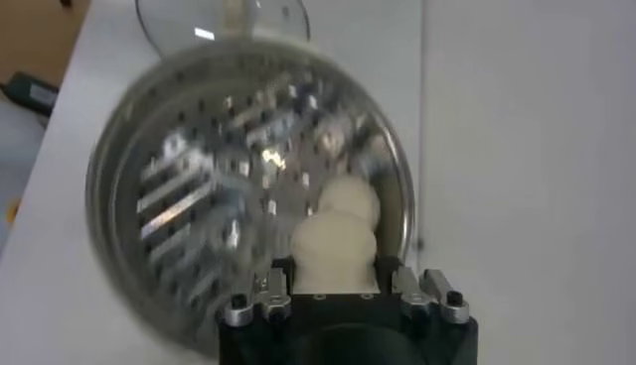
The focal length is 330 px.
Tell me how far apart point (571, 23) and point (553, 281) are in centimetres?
61.3

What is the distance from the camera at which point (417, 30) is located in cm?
71.6

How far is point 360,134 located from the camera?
0.383 m

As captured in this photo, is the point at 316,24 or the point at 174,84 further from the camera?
the point at 316,24

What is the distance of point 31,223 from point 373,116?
0.434 metres

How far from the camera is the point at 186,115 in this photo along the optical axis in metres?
0.349

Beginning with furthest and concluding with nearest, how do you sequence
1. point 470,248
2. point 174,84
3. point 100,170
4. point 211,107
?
point 470,248
point 211,107
point 174,84
point 100,170

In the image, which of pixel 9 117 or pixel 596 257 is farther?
pixel 9 117

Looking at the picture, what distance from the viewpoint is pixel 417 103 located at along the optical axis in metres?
0.666

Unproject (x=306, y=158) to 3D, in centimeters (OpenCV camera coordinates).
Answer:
(-1.7, -3.6, 39.0)

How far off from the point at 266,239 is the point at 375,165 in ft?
0.488

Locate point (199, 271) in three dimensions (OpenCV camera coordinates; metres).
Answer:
(-0.118, 0.081, 0.318)

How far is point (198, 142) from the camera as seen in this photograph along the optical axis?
1.144ft

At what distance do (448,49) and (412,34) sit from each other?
9.6 cm

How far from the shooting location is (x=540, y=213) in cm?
63.0

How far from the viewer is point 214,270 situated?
32.2cm

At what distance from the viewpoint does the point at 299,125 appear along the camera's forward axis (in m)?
0.392

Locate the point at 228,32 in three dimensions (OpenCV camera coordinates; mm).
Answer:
(-151, -255, 531)

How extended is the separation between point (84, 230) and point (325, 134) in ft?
1.090

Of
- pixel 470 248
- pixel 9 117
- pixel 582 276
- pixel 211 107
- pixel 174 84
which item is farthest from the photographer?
pixel 9 117

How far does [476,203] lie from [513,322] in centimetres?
21.0

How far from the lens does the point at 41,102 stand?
1.086 metres

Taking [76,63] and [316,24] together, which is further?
[316,24]
